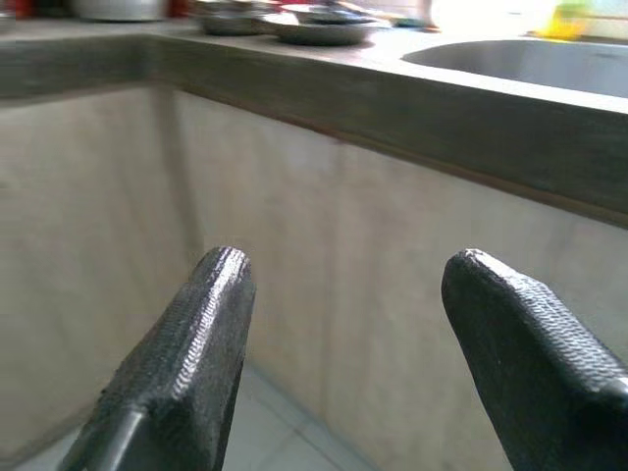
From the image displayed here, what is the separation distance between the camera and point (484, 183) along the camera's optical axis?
0.41m

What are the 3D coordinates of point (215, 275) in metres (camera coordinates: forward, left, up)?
(0.083, 0.021, -0.009)

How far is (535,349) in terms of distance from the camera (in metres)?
0.07

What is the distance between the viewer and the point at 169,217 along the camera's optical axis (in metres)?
0.87

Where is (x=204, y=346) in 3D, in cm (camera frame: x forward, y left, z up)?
(6.4, 1.8, -1.8)

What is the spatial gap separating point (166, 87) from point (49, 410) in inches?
28.16

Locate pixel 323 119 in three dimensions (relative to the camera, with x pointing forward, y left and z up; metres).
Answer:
(0.510, -0.010, 0.143)

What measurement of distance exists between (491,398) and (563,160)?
0.33 m

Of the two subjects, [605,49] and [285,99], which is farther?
[605,49]

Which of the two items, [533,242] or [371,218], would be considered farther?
[371,218]

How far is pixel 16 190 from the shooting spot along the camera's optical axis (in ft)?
2.08

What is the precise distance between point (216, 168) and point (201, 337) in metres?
0.74

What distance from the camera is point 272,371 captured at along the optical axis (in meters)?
0.98

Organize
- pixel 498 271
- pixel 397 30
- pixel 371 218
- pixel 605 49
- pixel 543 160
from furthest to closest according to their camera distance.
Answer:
pixel 397 30 → pixel 605 49 → pixel 371 218 → pixel 543 160 → pixel 498 271

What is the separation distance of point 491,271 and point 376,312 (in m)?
0.54

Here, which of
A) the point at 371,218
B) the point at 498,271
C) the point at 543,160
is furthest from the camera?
the point at 371,218

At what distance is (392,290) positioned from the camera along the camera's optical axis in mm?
567

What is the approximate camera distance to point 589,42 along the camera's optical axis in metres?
0.71

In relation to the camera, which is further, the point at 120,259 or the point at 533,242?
the point at 120,259

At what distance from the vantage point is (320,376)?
0.82 meters

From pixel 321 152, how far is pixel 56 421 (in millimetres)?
834

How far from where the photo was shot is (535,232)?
0.39 m

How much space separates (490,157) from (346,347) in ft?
1.45
